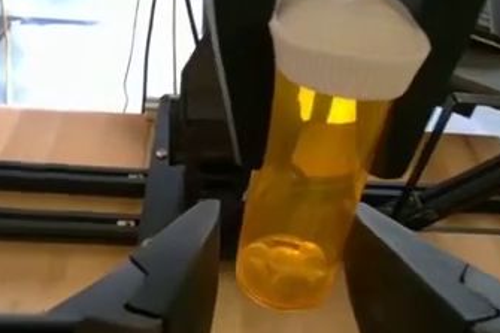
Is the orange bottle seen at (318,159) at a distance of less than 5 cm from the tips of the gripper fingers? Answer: yes
